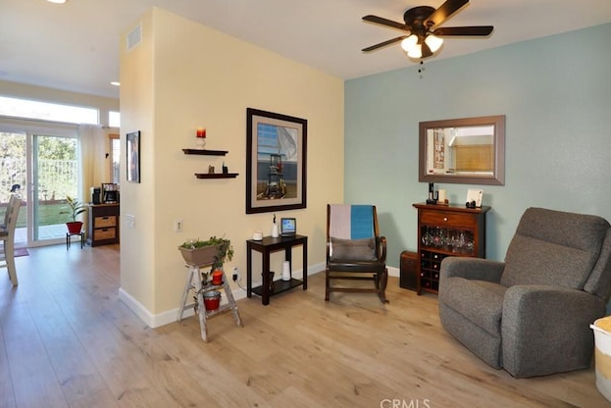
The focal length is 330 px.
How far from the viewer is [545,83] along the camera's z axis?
10.7 feet

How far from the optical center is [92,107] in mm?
6262

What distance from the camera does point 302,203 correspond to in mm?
4298

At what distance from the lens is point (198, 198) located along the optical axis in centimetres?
319

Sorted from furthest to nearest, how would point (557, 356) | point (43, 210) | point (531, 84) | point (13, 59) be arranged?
point (43, 210) > point (13, 59) > point (531, 84) > point (557, 356)

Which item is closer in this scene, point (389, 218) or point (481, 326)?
point (481, 326)

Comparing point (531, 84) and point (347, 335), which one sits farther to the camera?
point (531, 84)

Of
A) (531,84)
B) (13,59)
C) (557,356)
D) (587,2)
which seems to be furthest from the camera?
(13,59)

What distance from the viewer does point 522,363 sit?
6.95 ft

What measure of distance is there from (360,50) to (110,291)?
392 cm

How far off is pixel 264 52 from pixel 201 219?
1981 mm

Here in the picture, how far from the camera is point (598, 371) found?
2043 mm

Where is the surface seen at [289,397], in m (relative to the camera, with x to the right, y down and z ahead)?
(-0.10, 1.19, 2.02)

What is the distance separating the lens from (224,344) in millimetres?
2625

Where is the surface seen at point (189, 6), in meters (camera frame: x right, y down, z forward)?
(-0.97, -1.66, 2.77)

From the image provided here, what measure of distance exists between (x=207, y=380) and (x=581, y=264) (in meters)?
2.73

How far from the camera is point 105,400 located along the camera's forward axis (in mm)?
1969

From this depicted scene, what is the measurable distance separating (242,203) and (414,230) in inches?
86.9

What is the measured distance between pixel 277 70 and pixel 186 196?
1.86 m

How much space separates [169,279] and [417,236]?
2.81 m

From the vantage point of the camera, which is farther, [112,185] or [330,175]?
[112,185]

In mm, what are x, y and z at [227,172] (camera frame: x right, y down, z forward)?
(-794, -323, 3343)

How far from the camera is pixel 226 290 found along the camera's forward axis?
9.68 feet
